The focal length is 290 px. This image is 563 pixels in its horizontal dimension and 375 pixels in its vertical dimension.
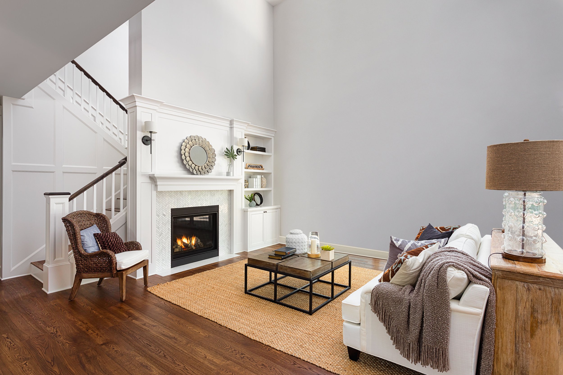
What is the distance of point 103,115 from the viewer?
16.7 feet

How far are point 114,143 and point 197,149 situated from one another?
161 centimetres

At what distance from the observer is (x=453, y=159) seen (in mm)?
4230

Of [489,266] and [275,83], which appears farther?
[275,83]

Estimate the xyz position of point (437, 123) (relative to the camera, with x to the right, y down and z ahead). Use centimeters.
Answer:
(232, -95, 436)

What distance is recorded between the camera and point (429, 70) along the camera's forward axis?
174 inches

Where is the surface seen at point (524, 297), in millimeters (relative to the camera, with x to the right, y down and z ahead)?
(1294, 583, 1563)

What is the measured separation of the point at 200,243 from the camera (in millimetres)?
4781

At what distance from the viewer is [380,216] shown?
4.84 meters

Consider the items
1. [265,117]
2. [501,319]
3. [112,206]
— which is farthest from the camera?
[265,117]

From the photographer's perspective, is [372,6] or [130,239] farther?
[372,6]

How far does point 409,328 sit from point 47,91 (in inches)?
205

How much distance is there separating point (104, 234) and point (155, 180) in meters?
0.92

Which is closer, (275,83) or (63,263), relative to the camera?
(63,263)

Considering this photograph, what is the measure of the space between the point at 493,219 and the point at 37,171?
20.5 feet

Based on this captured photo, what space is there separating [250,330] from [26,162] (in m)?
3.81

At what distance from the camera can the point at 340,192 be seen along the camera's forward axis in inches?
207

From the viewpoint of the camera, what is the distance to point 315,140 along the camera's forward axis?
5.58 meters

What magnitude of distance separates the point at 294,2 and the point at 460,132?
13.4 ft

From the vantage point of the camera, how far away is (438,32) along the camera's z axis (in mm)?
4348

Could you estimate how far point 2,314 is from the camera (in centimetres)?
272

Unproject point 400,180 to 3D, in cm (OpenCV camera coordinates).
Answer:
(189, -10, 466)

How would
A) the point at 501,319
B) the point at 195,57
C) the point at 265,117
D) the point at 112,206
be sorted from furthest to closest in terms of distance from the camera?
the point at 265,117, the point at 195,57, the point at 112,206, the point at 501,319
